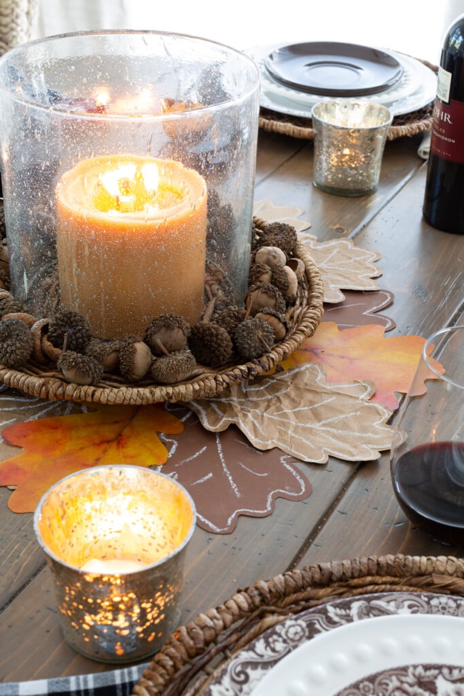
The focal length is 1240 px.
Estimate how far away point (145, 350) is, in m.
0.846
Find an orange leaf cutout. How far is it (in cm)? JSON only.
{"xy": [365, 359], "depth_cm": 92.7}
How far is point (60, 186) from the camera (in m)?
0.875
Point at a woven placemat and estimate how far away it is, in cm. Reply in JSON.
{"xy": [308, 132], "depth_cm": 123.9}
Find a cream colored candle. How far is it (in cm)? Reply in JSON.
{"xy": [131, 242], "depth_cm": 85.6}
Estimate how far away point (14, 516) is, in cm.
77.3
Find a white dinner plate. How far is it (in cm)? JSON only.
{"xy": [390, 97], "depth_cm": 126.9}
